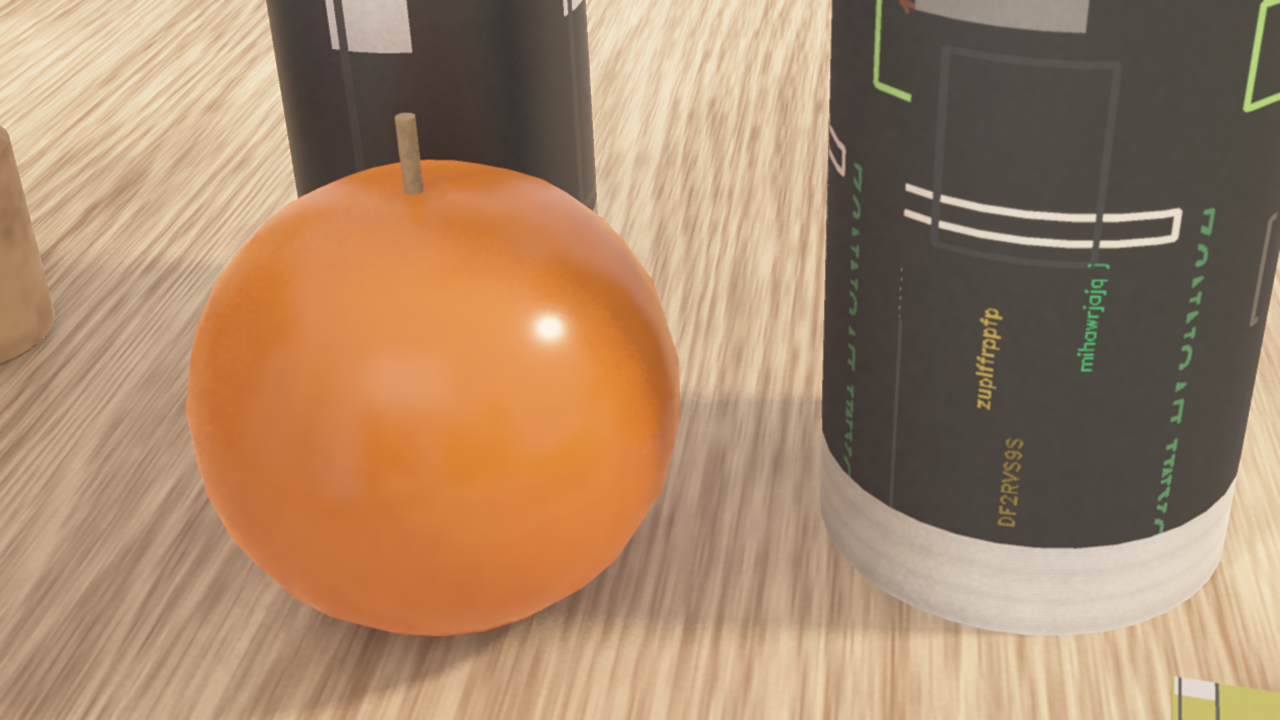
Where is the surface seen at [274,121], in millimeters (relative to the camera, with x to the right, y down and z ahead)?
(-89, -58, 389)

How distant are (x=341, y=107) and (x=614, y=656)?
0.312 feet

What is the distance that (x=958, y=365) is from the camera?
0.662 ft

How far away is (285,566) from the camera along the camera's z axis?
0.201m

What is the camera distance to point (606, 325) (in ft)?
0.652

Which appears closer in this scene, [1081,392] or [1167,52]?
[1167,52]

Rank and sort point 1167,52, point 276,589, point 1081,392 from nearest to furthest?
point 1167,52 → point 1081,392 → point 276,589

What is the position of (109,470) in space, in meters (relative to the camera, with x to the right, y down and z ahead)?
(-0.087, 0.018, 0.262)

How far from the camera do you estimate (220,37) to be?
44.4cm

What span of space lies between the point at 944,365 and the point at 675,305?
0.345 feet

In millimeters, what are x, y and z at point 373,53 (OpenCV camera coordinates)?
(-40, -46, 241)

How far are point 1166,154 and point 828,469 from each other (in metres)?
0.073

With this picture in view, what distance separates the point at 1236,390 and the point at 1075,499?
2.6 cm

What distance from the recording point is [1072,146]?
0.598 feet

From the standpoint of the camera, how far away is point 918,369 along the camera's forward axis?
0.206 m

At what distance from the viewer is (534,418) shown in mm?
191

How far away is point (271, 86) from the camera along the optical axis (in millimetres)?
410

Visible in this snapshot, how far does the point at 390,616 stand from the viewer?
0.203 metres

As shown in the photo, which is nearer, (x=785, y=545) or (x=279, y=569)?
(x=279, y=569)

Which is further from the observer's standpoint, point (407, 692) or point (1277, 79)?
point (407, 692)

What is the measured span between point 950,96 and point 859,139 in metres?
0.018

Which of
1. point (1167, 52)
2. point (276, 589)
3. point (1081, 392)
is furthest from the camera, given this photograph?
point (276, 589)

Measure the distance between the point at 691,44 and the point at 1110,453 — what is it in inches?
9.67
